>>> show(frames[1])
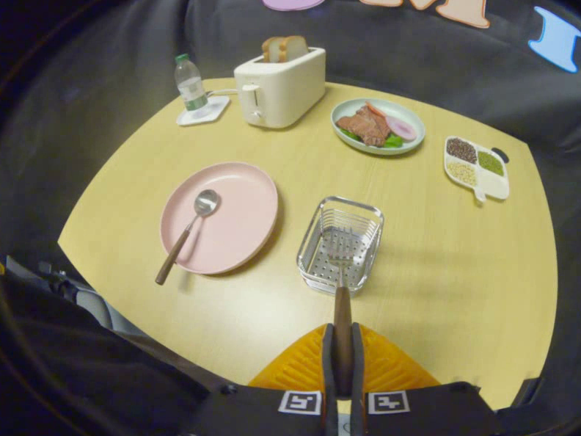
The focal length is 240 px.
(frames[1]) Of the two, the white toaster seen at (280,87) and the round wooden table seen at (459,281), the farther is the white toaster.
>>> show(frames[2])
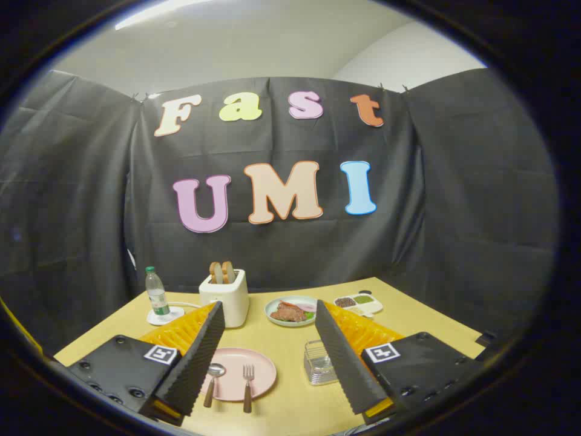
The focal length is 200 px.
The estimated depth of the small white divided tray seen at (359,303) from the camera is 63.3 cm.
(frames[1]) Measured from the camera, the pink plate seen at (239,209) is 39.6 cm away.
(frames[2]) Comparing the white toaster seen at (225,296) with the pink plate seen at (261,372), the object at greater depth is the white toaster.
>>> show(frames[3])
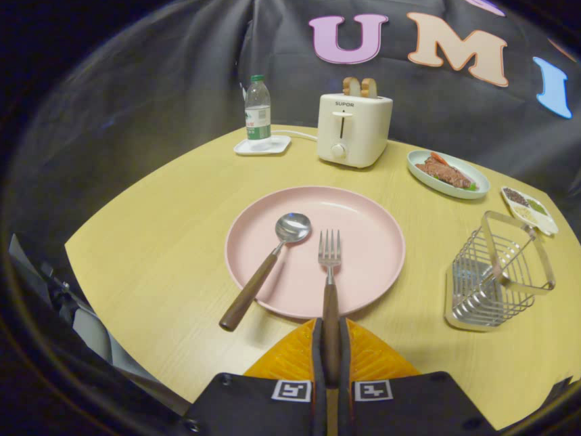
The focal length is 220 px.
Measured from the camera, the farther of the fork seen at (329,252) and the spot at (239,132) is the spot at (239,132).
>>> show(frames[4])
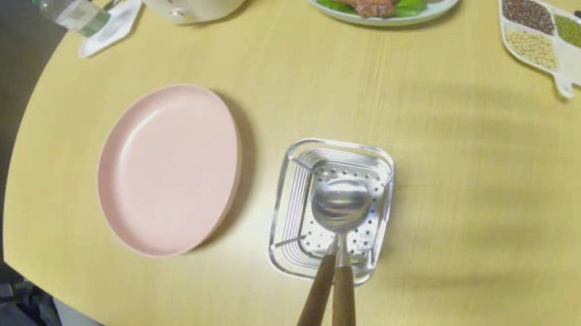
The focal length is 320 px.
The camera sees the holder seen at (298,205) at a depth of 28.9 cm.
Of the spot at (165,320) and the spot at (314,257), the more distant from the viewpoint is the spot at (165,320).
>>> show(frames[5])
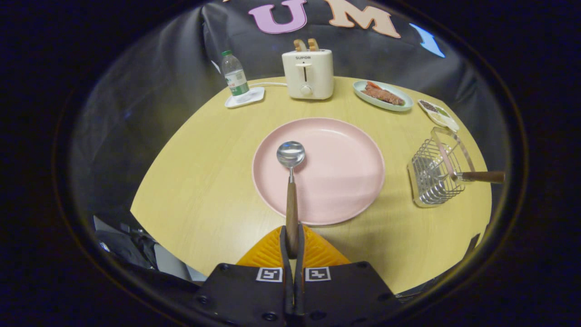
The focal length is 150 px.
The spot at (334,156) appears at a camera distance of 24.8 cm.
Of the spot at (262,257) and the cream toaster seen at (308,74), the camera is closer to the spot at (262,257).
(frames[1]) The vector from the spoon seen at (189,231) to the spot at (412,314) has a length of 36.9 cm.
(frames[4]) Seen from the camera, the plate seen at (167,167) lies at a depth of 36.7 cm.
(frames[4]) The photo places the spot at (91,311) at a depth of 36.5 cm.
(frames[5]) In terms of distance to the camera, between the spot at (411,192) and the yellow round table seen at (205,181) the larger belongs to the yellow round table seen at (205,181).
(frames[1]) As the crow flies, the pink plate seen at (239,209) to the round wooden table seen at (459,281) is 37.9 cm.
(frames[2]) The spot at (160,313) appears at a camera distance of 48.3 cm.
